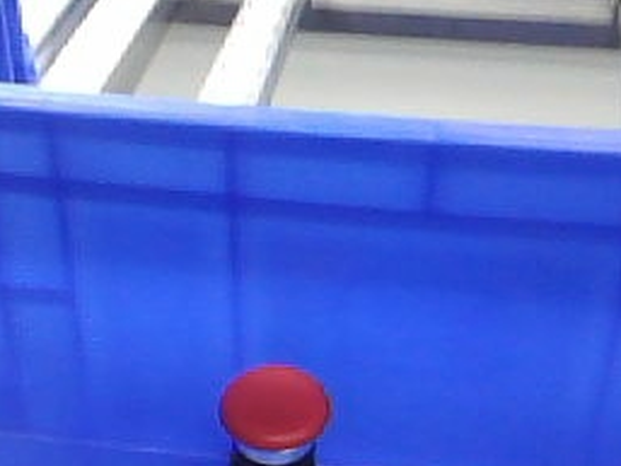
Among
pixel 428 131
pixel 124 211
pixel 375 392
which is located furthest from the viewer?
pixel 375 392

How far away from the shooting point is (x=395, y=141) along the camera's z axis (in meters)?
0.383

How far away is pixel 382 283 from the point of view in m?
0.416

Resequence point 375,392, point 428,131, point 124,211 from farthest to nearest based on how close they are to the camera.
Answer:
point 375,392 > point 124,211 > point 428,131

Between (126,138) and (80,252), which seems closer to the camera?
(126,138)

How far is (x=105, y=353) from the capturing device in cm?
45.5

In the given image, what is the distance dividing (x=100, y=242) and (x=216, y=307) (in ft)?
0.158

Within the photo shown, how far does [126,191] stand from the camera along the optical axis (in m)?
0.411

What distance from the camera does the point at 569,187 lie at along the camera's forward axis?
0.384 metres

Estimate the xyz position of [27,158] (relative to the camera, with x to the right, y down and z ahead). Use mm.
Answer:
(-98, -26, 410)

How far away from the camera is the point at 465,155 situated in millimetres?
382

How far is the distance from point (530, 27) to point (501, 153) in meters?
0.621

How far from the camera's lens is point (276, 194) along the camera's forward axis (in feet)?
1.318

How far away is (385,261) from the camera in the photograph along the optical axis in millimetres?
411

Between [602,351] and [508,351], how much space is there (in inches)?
1.28

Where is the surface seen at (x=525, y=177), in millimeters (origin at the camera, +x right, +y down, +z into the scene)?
(69, -18, 384)

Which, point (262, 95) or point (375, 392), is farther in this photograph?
point (262, 95)

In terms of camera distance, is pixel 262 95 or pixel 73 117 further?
pixel 262 95

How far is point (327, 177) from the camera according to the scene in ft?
1.296

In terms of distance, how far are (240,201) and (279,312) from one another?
4.8 centimetres

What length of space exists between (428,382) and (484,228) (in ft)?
0.236

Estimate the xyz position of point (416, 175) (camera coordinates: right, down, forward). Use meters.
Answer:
(0.035, -0.019, 0.389)

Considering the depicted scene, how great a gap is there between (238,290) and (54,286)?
0.070 metres
